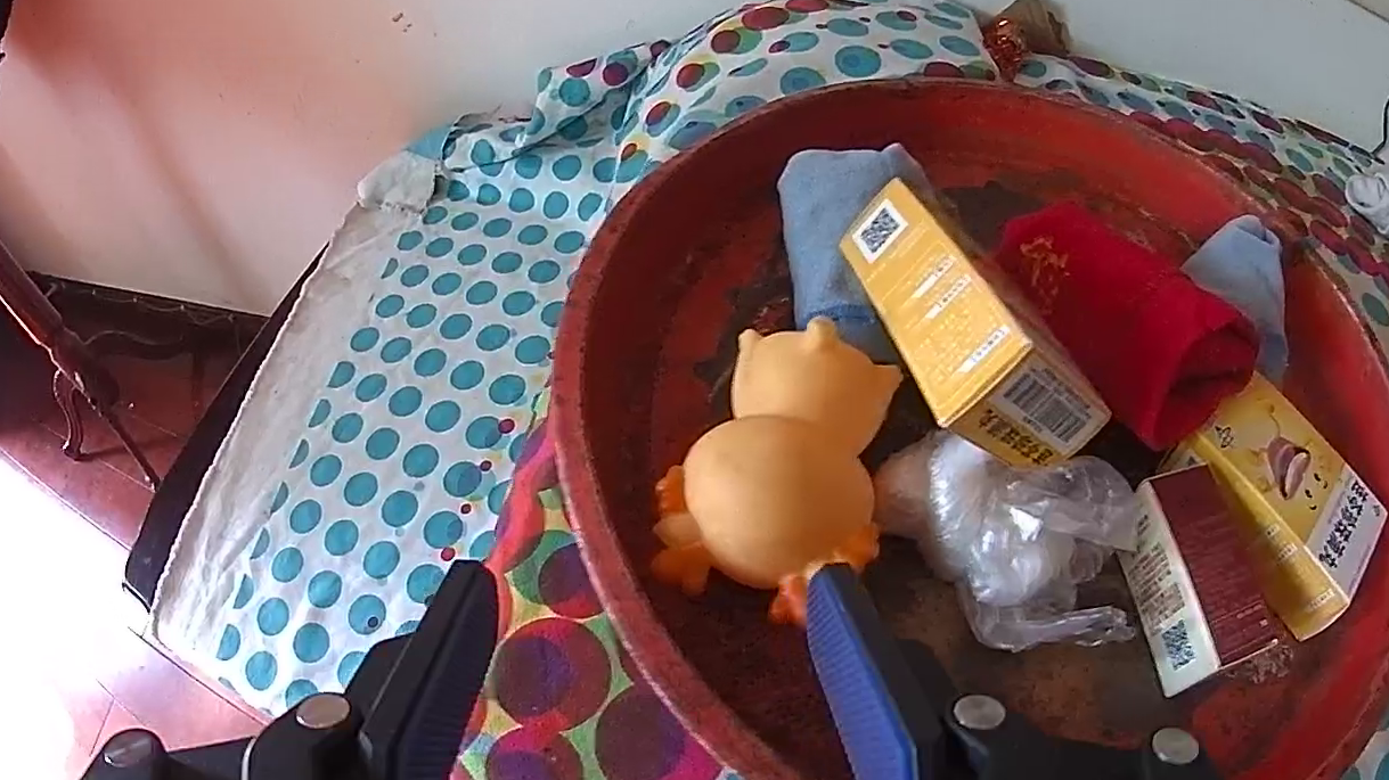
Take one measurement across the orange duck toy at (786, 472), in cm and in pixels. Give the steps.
Physical size ≈ 4.8 cm
Edges: (710, 430), (872, 521)
Size in pixels = √((872 − 710)² + (521 − 430)²) = 186 px
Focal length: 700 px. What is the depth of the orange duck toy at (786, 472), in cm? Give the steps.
Distance from the camera = focal length × physical size ÷ size in pixels = 700 × 4.8 ÷ 186 = 18.1 cm
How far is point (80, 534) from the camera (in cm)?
96.5
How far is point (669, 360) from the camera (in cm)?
24.8
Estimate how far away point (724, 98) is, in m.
0.335
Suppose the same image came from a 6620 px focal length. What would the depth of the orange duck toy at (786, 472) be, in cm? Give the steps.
Distance from the camera = focal length × physical size ÷ size in pixels = 6620 × 4.8 ÷ 186 = 170.8 cm
